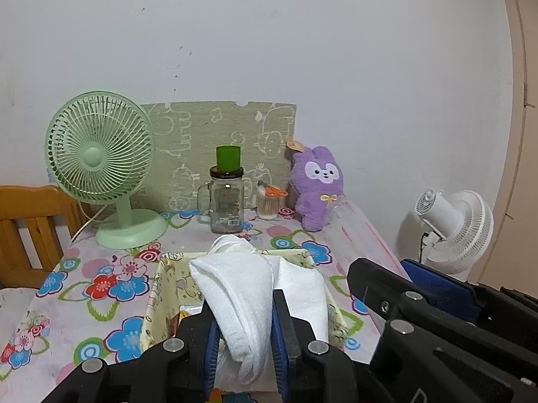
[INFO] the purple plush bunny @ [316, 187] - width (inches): 5.1
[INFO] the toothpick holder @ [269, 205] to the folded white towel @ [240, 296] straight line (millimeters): 561
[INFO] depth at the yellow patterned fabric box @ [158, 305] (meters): 0.272
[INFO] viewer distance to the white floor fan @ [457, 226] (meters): 0.626
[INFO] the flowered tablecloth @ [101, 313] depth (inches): 14.1
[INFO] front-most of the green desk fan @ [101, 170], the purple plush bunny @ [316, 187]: green desk fan
